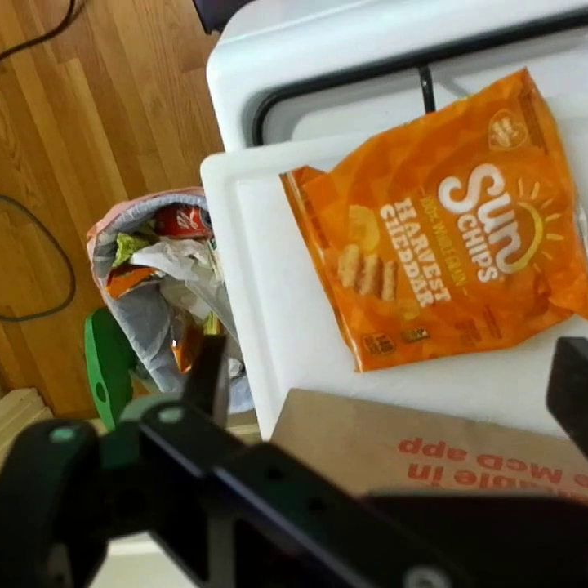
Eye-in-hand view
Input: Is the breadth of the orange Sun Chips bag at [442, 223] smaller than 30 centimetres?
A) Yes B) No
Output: A
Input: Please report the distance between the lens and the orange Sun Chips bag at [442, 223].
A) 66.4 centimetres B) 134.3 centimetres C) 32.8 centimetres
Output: C
